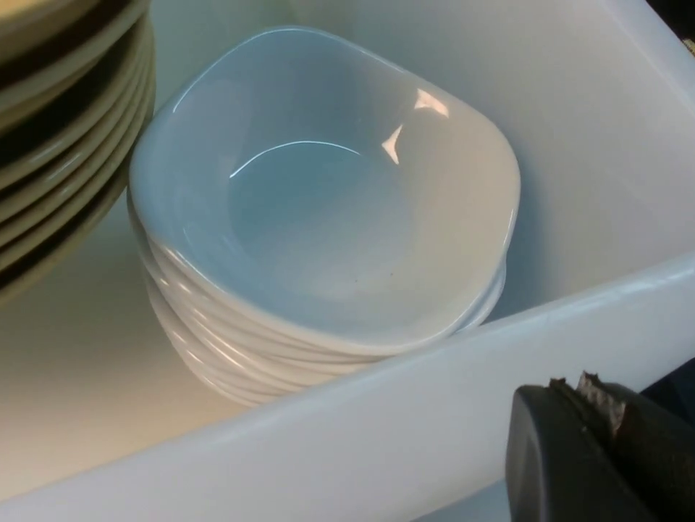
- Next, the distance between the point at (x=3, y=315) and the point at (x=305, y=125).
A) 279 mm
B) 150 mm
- B
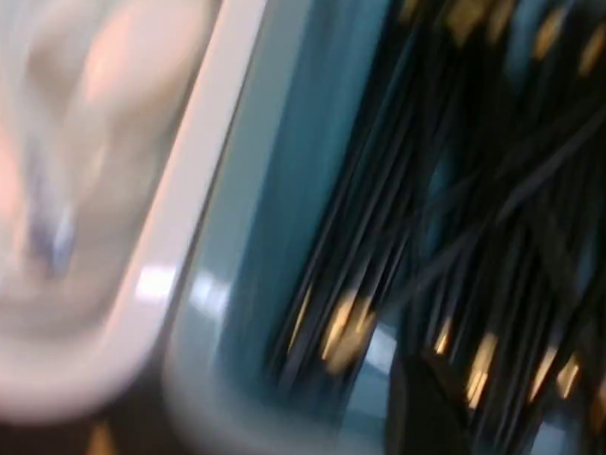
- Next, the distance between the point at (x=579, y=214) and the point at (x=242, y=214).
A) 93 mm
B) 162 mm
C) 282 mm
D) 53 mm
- B
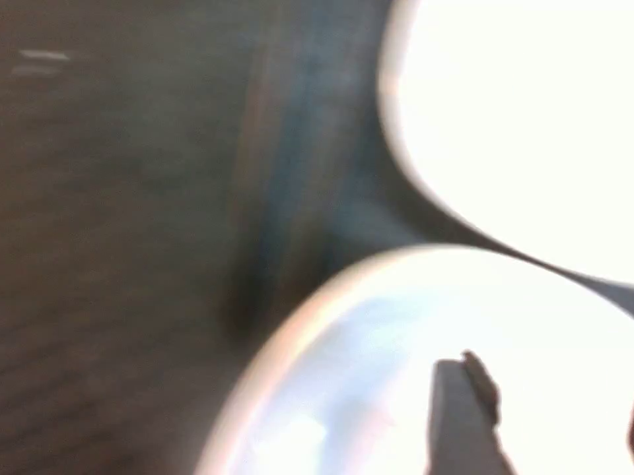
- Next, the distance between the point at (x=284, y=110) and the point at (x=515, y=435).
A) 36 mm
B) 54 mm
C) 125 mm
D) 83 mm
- C
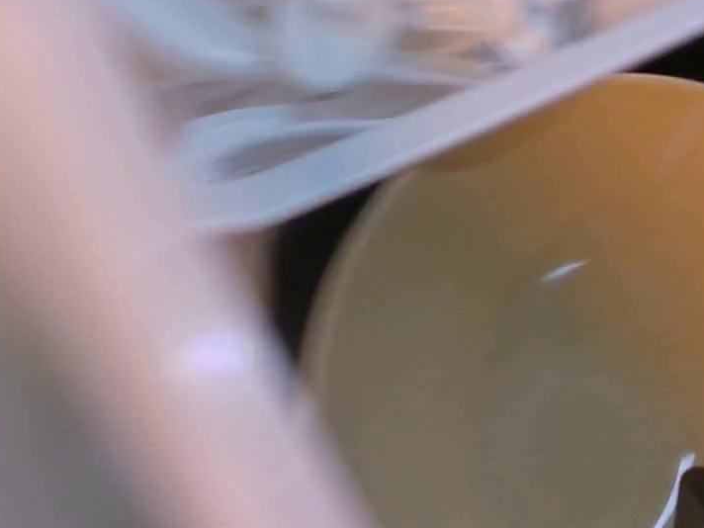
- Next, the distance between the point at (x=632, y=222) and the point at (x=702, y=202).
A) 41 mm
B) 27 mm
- B
